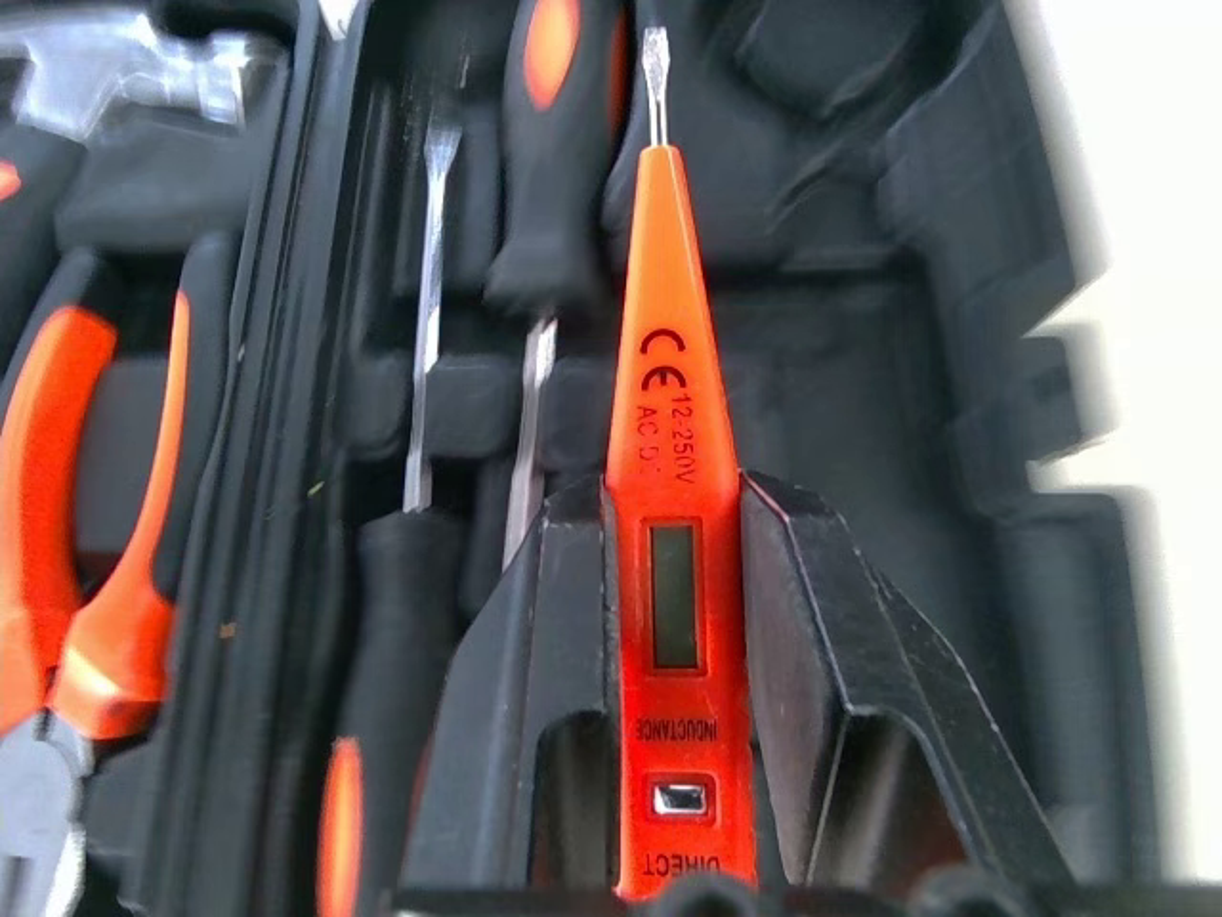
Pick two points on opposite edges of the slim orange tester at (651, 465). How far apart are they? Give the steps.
Actual size ≈ 1.6 cm
Opposite edges: (605, 468), (736, 462)
Size in pixels = √((736 − 605)² + (468 − 462)²) = 131 px
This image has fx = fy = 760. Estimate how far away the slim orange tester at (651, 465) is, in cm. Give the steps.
Depth = focal length × actual size ÷ size in pixels = 760 × 1.6 ÷ 131 = 9.3 cm
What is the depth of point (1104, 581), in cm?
11.8
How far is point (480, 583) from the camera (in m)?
0.140
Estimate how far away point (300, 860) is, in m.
0.130
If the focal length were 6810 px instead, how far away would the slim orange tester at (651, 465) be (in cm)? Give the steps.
Depth = focal length × actual size ÷ size in pixels = 6810 × 1.6 ÷ 131 = 83.2 cm
